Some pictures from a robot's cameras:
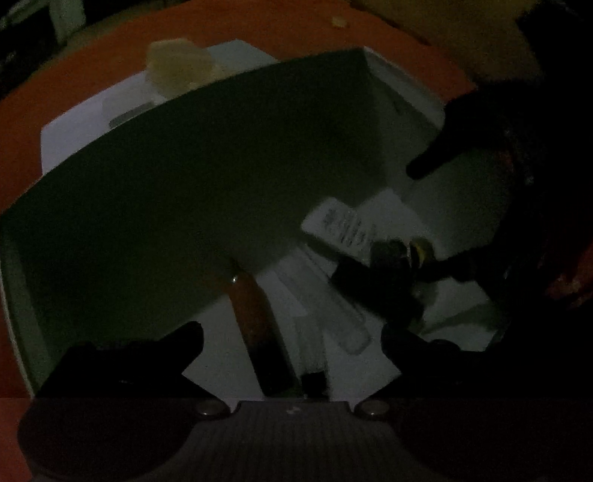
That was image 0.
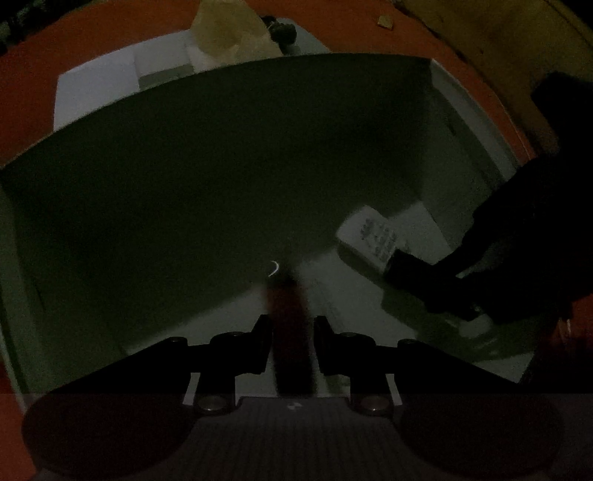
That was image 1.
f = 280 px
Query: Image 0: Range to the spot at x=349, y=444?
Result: 45 mm
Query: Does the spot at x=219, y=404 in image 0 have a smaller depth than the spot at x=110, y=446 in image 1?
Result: no
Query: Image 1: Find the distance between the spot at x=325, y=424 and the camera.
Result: 52 mm
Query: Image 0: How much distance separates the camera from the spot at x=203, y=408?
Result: 55 mm
